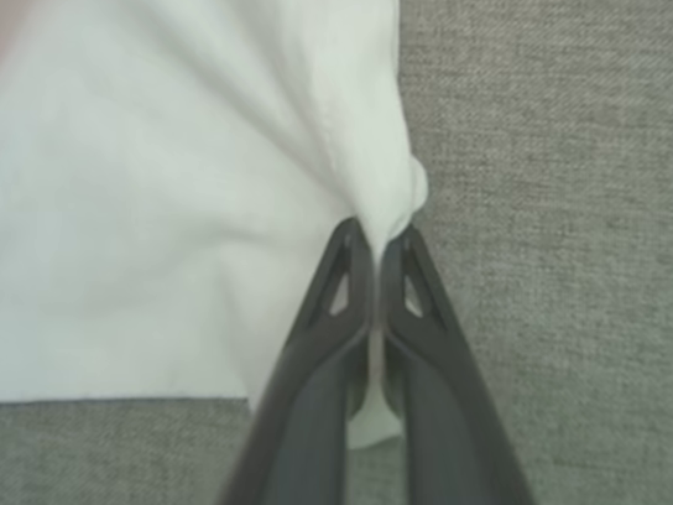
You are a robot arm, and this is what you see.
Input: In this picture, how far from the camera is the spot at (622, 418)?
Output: It's 102 millimeters away.
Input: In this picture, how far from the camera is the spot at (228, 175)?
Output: It's 113 millimeters away.
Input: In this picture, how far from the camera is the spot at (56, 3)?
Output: It's 122 millimeters away.
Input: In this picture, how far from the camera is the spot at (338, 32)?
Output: It's 107 millimeters away.
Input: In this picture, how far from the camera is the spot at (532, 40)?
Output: It's 115 millimeters away.
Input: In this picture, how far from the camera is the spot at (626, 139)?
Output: It's 109 millimeters away.
